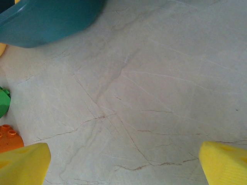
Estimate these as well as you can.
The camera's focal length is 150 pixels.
[INFO] lateral correction for the teal bin at (x=46, y=17): Left
[INFO] the teal bin at (x=46, y=17) distance along gripper axis: 2.4 inches
[INFO] gripper line to the teal bin at (x=46, y=17), vertical (wrist cam): Up: 2.9 inches
